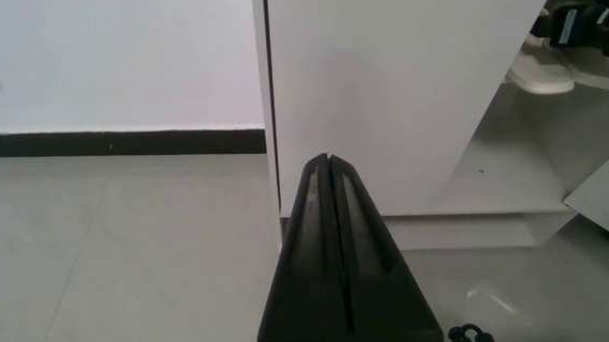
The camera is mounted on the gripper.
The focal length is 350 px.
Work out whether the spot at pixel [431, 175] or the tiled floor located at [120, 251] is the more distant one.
tiled floor located at [120, 251]
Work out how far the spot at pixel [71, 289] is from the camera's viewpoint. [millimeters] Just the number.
529
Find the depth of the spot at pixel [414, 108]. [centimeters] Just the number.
34.3
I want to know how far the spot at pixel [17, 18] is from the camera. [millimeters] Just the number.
500
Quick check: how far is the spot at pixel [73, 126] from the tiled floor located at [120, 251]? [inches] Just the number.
10.2
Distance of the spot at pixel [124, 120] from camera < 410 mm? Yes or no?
no
